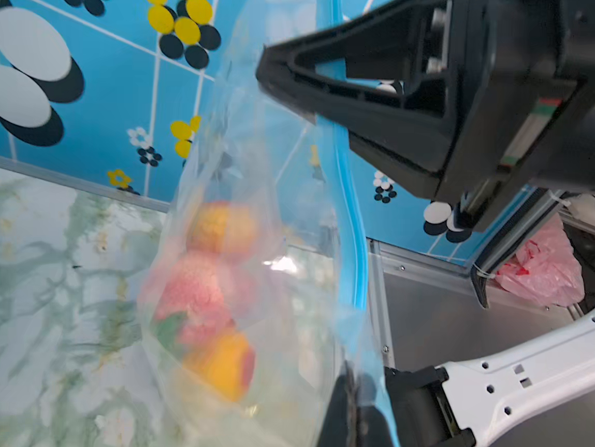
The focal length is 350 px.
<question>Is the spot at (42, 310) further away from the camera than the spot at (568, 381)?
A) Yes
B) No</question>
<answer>A)</answer>
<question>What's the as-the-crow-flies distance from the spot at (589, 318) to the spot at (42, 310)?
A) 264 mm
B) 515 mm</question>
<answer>B)</answer>
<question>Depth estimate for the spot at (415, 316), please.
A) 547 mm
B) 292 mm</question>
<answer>A)</answer>
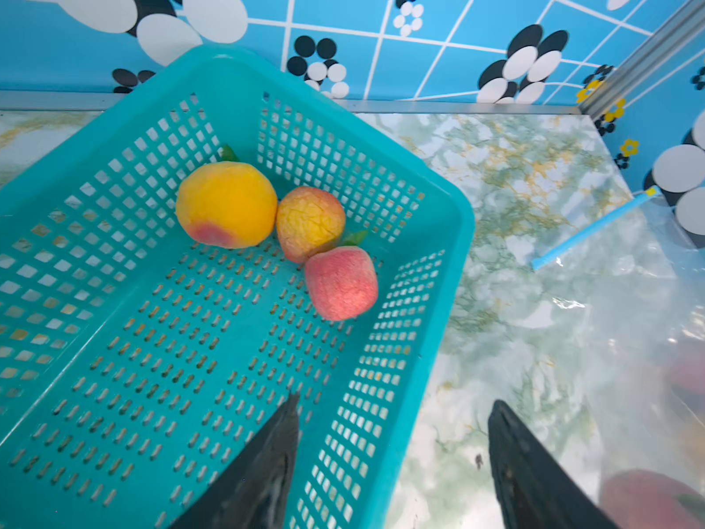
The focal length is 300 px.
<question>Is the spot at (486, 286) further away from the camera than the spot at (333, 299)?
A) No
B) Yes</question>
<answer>B)</answer>
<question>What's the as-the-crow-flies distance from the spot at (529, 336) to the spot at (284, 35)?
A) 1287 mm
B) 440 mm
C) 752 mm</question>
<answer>B)</answer>
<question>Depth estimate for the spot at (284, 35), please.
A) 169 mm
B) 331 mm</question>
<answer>B)</answer>
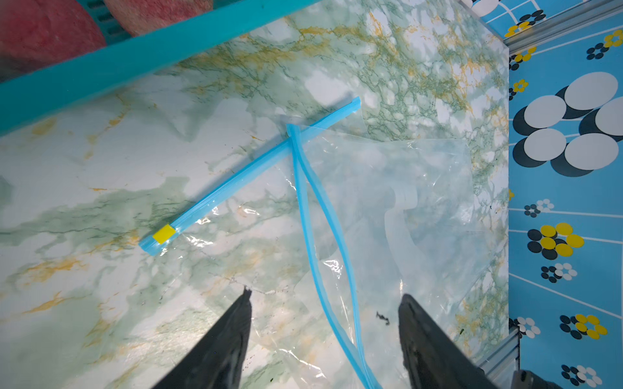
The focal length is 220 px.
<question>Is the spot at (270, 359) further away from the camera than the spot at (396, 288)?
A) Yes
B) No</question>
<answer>B)</answer>
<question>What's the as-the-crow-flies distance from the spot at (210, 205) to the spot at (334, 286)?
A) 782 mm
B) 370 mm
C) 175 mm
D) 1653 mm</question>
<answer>C)</answer>
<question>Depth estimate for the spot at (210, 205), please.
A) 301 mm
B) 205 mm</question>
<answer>B)</answer>
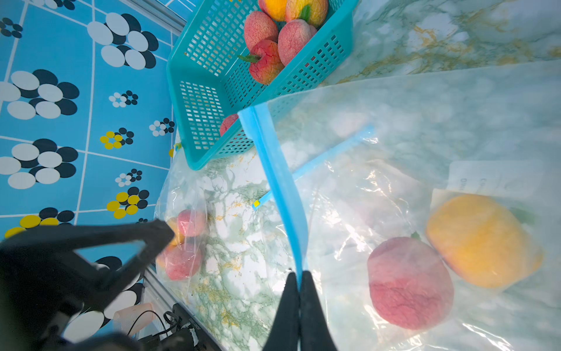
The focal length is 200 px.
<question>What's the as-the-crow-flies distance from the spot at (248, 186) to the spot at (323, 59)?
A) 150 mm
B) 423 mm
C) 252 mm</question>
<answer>C)</answer>
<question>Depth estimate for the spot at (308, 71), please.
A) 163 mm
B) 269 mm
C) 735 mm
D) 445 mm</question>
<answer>B)</answer>
